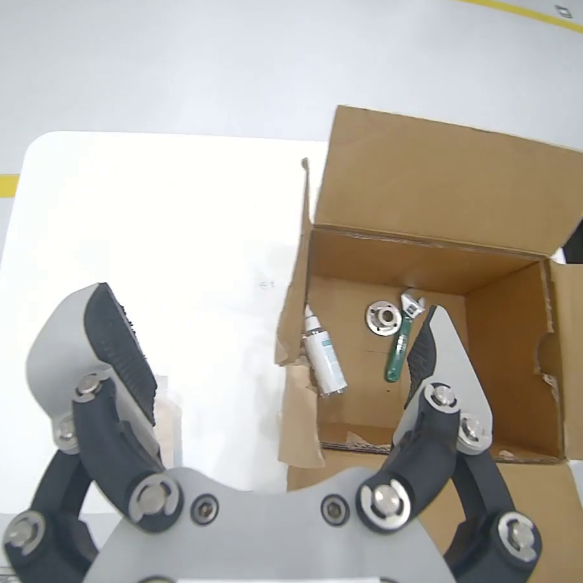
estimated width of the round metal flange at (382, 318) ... 5 centimeters
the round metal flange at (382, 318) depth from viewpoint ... 43 centimeters
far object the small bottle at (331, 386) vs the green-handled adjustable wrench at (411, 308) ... the green-handled adjustable wrench
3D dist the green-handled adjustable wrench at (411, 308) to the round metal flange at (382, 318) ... 4 centimeters
